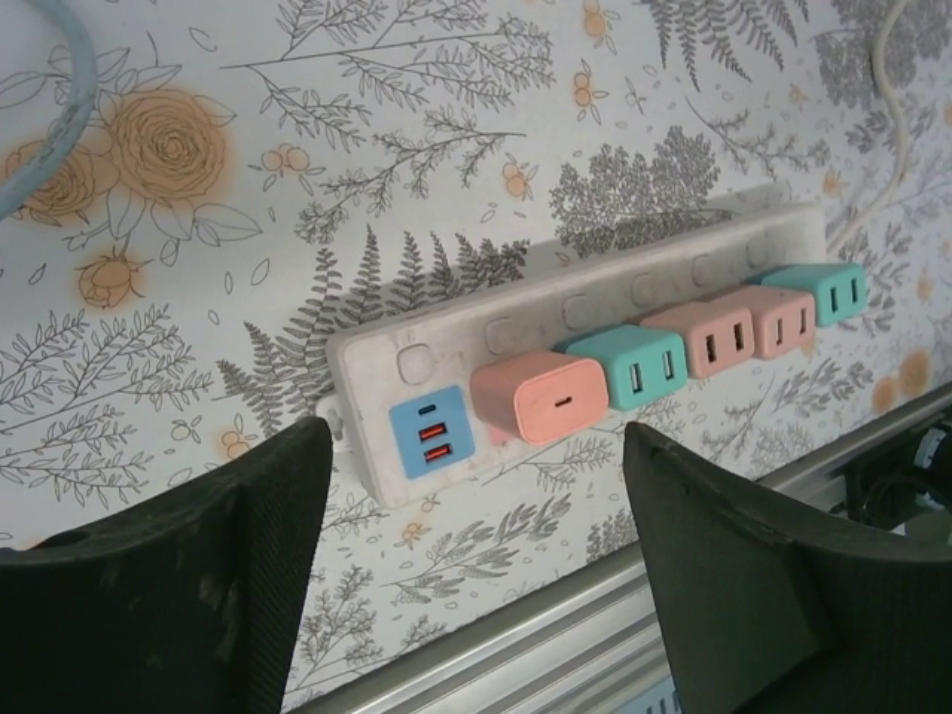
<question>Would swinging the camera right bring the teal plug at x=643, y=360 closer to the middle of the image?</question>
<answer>yes</answer>
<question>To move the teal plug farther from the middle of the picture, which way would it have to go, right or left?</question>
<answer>right</answer>
